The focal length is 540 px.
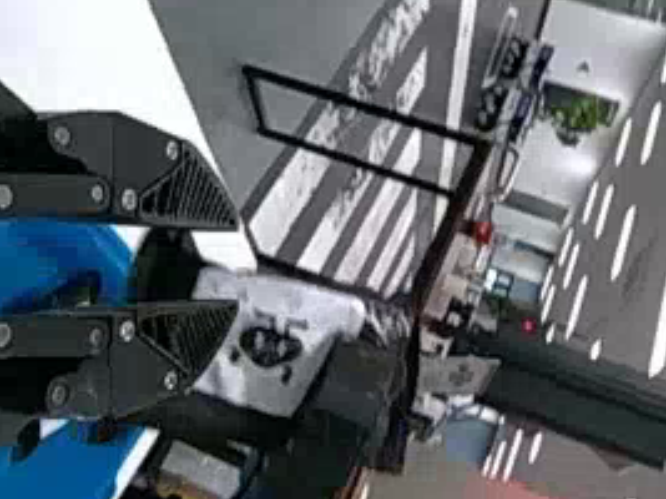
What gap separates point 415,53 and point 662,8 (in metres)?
7.972

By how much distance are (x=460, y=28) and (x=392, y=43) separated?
1940 mm

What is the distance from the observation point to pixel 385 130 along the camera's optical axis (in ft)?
12.796

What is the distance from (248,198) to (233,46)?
26.11 inches

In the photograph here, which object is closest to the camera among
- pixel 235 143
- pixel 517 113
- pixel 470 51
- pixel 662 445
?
pixel 662 445

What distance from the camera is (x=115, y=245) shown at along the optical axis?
17.83 inches

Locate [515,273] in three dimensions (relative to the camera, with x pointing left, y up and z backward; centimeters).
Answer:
(-346.7, -44.9, -991.4)

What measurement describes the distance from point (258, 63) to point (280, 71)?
0.595 feet

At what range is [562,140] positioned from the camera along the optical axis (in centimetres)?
924.5

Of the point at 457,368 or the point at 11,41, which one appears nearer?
the point at 11,41

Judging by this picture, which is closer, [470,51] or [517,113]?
[470,51]

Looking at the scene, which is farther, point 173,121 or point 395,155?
point 395,155

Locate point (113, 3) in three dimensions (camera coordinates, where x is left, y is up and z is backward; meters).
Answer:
(0.172, 0.196, -0.460)

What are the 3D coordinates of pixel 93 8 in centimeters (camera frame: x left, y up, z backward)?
(18.1, 18.4, -44.4)

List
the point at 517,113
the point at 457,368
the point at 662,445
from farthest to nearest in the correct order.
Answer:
the point at 517,113 → the point at 662,445 → the point at 457,368

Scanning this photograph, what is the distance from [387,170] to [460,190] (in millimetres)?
537

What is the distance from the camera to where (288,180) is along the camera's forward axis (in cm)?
270.7

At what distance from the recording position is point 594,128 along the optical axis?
355.36 inches

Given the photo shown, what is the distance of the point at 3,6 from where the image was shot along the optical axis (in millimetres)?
385

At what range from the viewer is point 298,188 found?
2841 mm

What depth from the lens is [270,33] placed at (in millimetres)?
2126

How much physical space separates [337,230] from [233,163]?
153.5 cm

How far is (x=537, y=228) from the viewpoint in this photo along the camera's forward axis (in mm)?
9634
